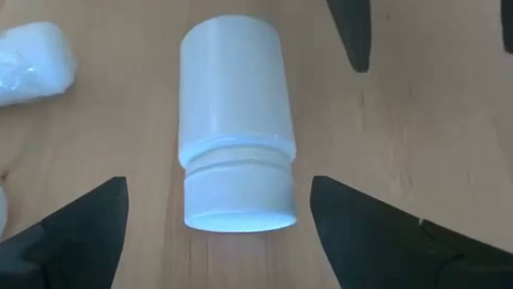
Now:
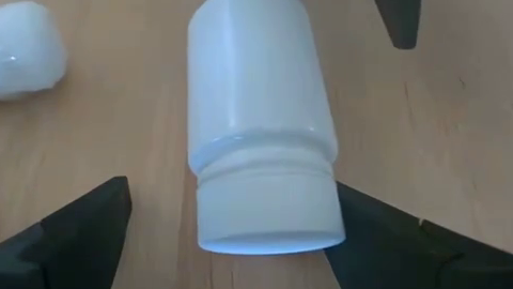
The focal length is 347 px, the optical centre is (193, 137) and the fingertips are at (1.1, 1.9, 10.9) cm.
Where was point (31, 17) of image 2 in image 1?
[47, 36]
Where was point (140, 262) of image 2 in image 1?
[134, 234]
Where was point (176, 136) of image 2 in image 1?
[167, 135]
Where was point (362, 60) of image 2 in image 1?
[324, 72]
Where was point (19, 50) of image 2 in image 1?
[37, 63]
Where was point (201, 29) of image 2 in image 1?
[191, 51]
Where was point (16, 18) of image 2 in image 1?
[35, 37]
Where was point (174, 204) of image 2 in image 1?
[164, 189]
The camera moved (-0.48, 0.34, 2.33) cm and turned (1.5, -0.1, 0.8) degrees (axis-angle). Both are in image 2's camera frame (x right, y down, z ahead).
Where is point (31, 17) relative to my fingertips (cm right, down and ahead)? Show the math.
Same point in image 1: (47, 36)
Lens distortion: small
Corrected for the turn = (47, 36) rotated by (-1.5, 0.1, -0.8) degrees = (47, 48)
Shift in y = 48 - 17 = 31 px
Pixels from centre = 48 - 137 = -89 px
Depth = (focal length * move down - pixels from centre * move ahead) / shift = (347 * 0.34 - (-89) * 2.33) / 31 = (117.98 - (-207.37)) / 31 = 325.35 / 31 = 10.5 cm
Right of the camera = (x - centre x) * depth / focal length = (31 - 193) * 10.5 / 347 = -4.9 cm
Down from the camera = (y - centre y) * depth / focal length = (17 - 137) * 10.5 / 347 = -3.6 cm
From the fingertips = (right, down, depth) - fingertips = (-4.9, -3.6, 10.5) - (1.1, 1.9, 10.9) = (-6.0, -5.5, -0.4) cm
Between the fingers? no
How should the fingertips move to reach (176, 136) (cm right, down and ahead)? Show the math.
Same point in image 1: (167, 135)
Lens distortion: small
Corrected for the turn = (167, 135) rotated by (-1.5, 0.1, -0.8) degrees = (168, 144)
Shift in x = 168 - 176 = -8 px, too small to triangulate
Depth by eye: about 11.4 cm
Right of the camera = (x - centre x) * depth / focal length = (176 - 193) * 11.4 / 347 = -0.6 cm
Down from the camera = (y - centre y) * depth / focal length = (136 - 137) * 11.4 / 347 = 0.0 cm
From the fingertips = (right, down, depth) - fingertips = (-0.6, 0.0, 11.4) - (1.1, 1.9, 10.9) = (-1.7, -1.9, 0.5) cm
Between the fingers? maybe
